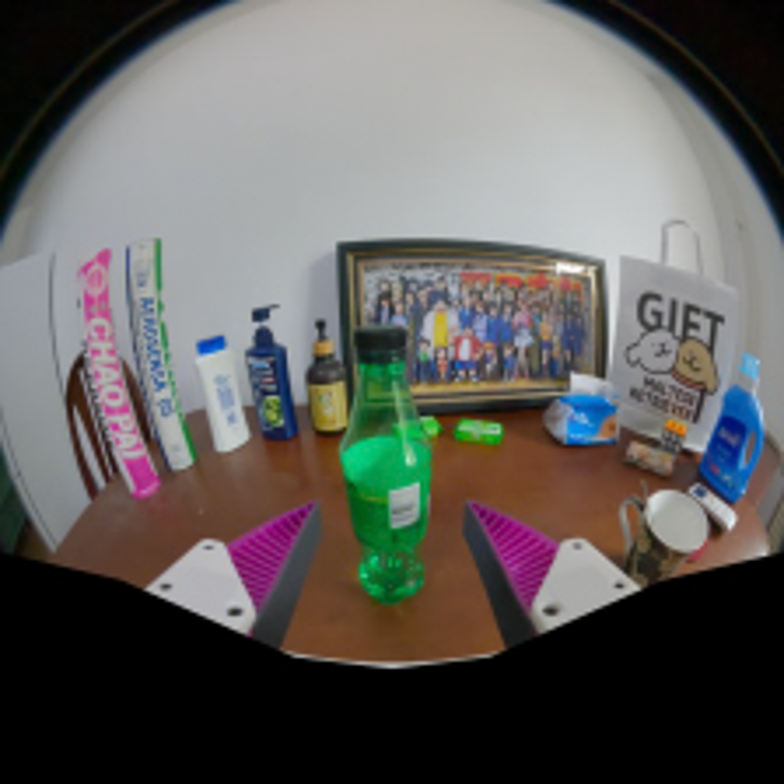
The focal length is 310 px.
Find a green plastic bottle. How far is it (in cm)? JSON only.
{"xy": [386, 446], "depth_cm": 18.2}
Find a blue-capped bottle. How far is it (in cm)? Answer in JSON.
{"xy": [267, 362], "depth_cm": 48.9}
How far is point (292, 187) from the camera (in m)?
0.537
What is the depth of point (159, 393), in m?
0.382
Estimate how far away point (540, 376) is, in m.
0.619
